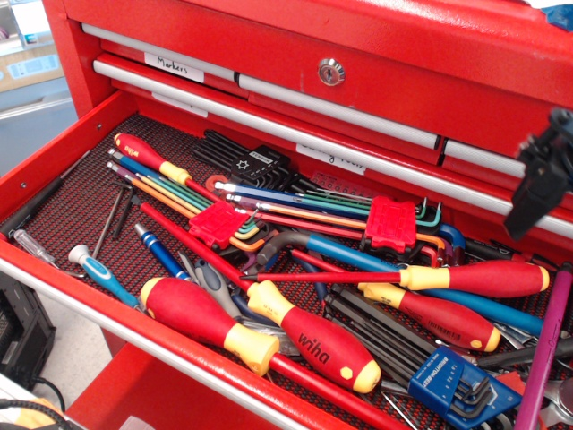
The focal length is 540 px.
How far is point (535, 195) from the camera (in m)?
0.26
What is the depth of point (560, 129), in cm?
23.6
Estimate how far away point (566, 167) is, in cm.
24.4
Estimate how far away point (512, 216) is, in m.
0.27
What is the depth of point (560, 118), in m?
0.24
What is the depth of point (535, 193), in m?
0.25
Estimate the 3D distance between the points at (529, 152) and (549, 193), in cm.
2.1
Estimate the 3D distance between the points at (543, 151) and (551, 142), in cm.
1.2
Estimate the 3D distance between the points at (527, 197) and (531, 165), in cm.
1.5
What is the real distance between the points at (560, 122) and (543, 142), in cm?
1.4
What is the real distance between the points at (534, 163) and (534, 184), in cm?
1.1
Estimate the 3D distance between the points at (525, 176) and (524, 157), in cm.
2.8
